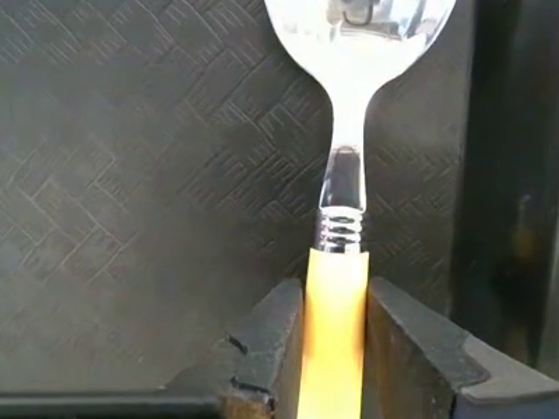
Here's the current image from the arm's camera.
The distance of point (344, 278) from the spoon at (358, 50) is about 2 inches.
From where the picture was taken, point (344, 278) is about 4 inches away.
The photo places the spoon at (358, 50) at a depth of 4 inches.
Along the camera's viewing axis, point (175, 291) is 5 inches out.
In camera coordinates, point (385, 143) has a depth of 4 inches.
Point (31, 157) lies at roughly 5 inches from the camera.
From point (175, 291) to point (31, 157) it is 2 inches.
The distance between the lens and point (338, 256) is 4 inches.
